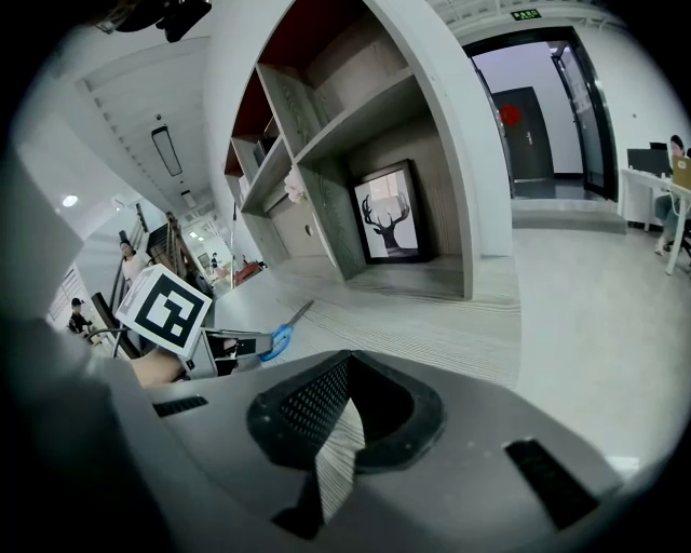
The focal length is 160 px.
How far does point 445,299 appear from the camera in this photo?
8.21 inches

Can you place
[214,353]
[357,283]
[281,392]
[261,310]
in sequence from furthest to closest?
1. [261,310]
2. [357,283]
3. [214,353]
4. [281,392]

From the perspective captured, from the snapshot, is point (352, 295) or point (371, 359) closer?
point (371, 359)

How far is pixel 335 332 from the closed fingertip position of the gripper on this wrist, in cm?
13.3

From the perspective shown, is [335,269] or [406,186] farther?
[335,269]

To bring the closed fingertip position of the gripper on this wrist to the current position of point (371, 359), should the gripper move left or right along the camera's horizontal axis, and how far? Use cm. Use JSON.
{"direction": "right", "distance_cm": 2.0}

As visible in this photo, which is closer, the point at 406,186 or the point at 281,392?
the point at 281,392

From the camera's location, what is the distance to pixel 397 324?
0.668ft

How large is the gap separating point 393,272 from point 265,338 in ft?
0.851

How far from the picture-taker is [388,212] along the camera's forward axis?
1.068ft

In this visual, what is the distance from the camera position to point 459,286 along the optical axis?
8.58 inches

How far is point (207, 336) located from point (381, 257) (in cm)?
34.8

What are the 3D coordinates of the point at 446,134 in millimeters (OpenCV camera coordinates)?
(91, -131, 115)

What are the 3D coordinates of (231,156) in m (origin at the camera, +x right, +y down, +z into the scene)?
(-0.490, -0.475, 0.498)

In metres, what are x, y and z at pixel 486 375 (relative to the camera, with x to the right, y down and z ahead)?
(0.119, 0.091, 0.105)

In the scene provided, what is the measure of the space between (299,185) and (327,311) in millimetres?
278

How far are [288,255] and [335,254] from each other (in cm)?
61.3

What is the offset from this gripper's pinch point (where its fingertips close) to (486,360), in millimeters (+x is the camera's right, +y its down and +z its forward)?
(133, 30, 10)

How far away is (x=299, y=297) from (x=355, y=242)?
0.619ft

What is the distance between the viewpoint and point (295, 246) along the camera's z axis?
769 mm

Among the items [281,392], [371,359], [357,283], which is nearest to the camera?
[281,392]

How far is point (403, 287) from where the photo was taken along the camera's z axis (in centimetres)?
27.1

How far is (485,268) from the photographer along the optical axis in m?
0.226

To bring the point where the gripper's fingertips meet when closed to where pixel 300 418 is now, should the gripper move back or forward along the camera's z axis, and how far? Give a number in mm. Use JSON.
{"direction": "back", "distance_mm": 46}

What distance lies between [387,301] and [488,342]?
152mm

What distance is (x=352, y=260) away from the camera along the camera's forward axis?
0.383 m

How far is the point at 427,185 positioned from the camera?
0.873ft
